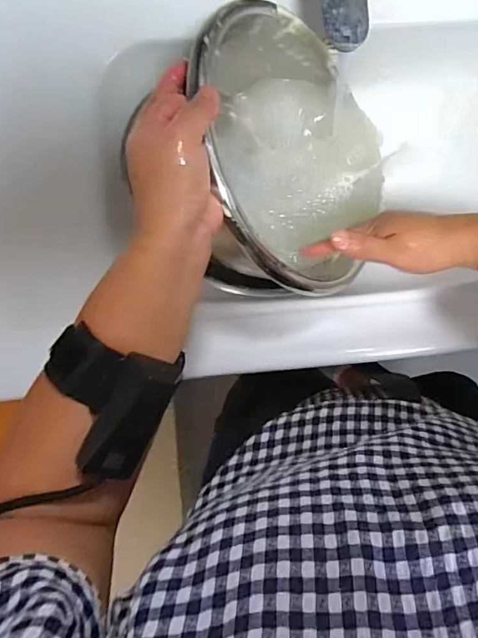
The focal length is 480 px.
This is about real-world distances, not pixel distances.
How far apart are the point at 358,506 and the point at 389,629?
51mm

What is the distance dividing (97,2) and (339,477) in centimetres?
49.6

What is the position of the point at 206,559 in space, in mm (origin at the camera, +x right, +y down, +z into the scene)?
(-10, 101, 229)

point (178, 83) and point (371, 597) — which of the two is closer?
point (371, 597)

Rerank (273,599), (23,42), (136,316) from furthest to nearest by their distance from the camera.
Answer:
(23,42) → (136,316) → (273,599)

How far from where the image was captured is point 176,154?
1.010ft

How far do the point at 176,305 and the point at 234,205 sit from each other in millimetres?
86

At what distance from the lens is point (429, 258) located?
0.36 meters

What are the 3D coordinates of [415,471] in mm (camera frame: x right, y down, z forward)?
(98, 81, 261)

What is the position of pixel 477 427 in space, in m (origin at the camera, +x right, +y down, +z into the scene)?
(0.174, 0.077, 0.334)

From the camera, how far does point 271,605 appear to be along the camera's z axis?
0.20 metres

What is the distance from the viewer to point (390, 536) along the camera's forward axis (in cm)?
22.2

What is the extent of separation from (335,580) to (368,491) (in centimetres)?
5.1

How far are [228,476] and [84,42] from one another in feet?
1.44

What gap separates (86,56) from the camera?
49.1 cm

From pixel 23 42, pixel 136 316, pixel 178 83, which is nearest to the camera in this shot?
pixel 136 316

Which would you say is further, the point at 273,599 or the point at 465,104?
the point at 465,104

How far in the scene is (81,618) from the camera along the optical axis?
24.4 cm

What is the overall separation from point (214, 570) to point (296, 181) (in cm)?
39.2

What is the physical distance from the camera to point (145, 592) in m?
0.23

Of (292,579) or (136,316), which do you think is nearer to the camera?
(292,579)

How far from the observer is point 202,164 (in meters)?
0.31

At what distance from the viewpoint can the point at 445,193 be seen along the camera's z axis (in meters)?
0.56
